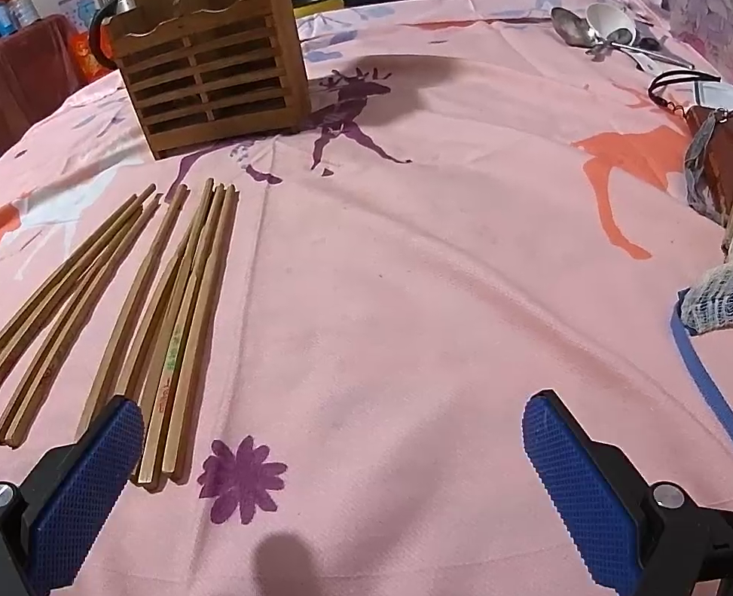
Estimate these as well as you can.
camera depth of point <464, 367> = 16.6 cm
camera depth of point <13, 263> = 28.5 cm
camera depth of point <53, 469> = 7.2 cm
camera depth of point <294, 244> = 23.7 cm
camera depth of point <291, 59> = 32.7 cm
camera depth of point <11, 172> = 46.0 cm
